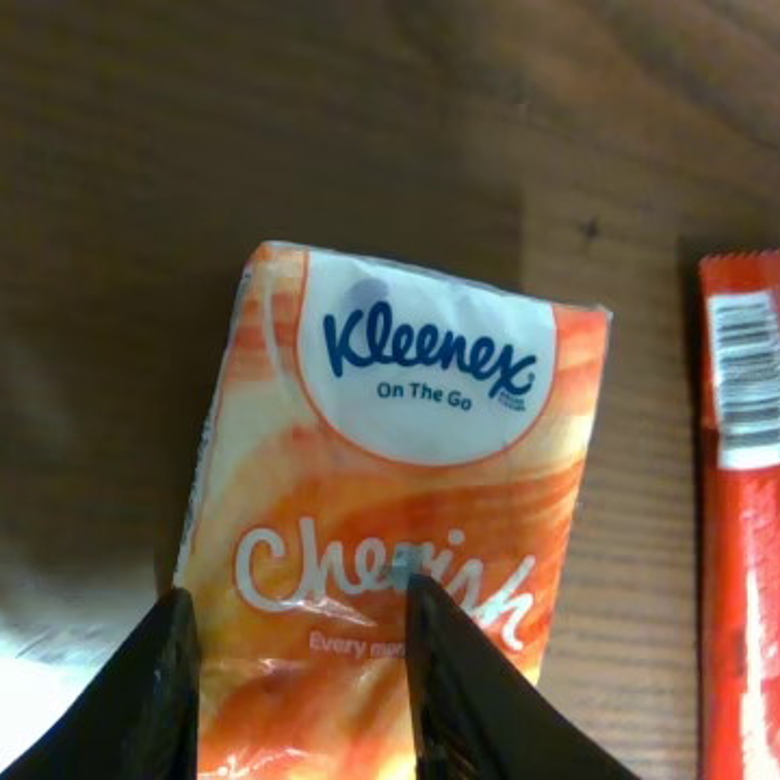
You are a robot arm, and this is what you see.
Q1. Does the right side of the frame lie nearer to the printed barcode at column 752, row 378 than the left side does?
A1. yes

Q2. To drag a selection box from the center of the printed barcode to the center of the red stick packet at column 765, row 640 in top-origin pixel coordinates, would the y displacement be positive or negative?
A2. positive

